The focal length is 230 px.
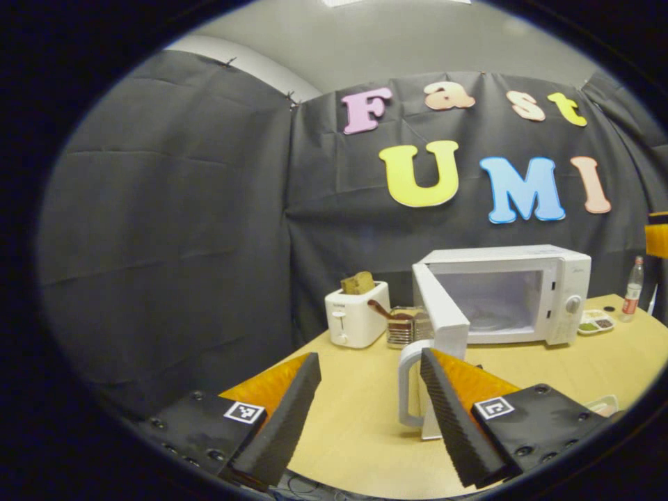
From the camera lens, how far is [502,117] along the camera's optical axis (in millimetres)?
642

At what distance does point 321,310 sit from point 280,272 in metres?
0.294

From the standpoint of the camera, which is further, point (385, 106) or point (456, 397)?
point (385, 106)

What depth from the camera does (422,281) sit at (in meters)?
0.335

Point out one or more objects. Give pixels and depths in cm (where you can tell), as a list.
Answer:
- toaster (358, 324): 57.5 cm
- door handle (408, 383)
- worktop (368, 424)
- microwave oven (506, 295)

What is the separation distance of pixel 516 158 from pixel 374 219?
736 mm

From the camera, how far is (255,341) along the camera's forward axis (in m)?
0.834

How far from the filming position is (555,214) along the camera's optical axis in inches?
21.96

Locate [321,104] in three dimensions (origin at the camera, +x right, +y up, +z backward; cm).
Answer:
(-12.1, 101.8, -109.2)

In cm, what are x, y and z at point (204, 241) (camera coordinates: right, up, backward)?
(-48.3, 4.1, -72.4)

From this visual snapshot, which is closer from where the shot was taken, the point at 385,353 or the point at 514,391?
the point at 514,391

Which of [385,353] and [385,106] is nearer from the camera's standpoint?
[385,353]

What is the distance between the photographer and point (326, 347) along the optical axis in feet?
2.039

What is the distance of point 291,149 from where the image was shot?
110.3 centimetres

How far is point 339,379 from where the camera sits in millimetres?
443

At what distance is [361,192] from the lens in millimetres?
950

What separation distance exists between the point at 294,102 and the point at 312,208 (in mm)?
947

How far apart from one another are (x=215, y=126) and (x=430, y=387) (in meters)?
1.128
